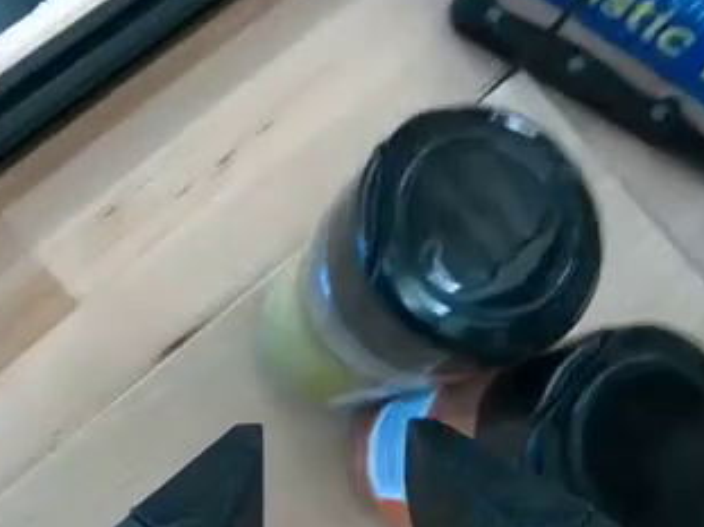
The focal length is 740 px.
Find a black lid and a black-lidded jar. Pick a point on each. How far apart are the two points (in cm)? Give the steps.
Black lid: at (478, 245), depth ≈ 11.7 cm
Black-lidded jar: at (440, 286), depth ≈ 11.6 cm
Gap across the image ≈ 0.9 cm
Depth gap = 11.7 − 11.6 = 0.1 cm
Straight-line distance = √(gap across the image² + depth gap²) = √(0.9² + 0.1²) = 0.9 cm
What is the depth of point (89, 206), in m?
0.262
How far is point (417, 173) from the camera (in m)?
0.119
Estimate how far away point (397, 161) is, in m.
0.120
